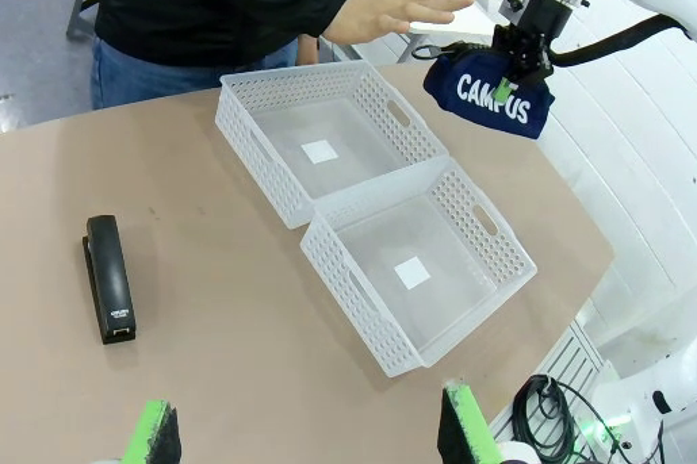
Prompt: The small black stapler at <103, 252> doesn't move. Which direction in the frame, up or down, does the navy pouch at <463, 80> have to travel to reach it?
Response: down

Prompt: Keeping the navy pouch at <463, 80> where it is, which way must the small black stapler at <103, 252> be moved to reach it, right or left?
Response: right

